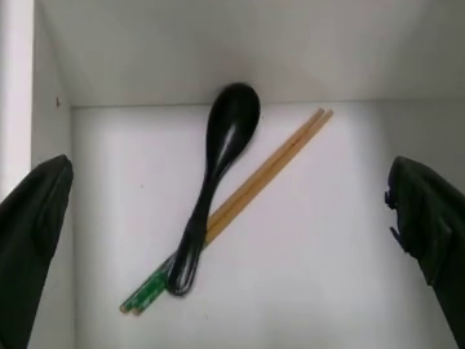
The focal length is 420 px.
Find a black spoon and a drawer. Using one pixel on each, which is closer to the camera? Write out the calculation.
Black spoon: at (237, 107), depth ≈ 33.1 cm
Drawer: at (82, 71), depth ≈ 29.5 cm
Comparison: 29.5 < 33.1
Closer to the camera: drawer
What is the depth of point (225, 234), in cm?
33.6
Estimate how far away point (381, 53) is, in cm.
31.4
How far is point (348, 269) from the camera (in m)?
0.340
